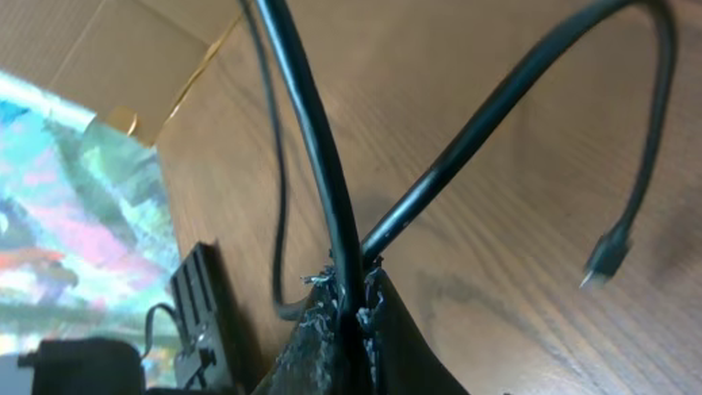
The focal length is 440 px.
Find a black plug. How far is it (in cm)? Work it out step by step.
Location: (609, 253)
Endpoints: (594, 280), (625, 225)
Span in the image = √((625 − 594)² + (280 − 225)²) = 63 px
Actual span ≈ 3.4 cm
Depth = focal length × actual span ÷ span in the image = 440 × 3.4 ÷ 63 = 23.7 cm
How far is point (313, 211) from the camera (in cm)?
41.2
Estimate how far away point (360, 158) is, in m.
0.396
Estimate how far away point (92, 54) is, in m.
0.689
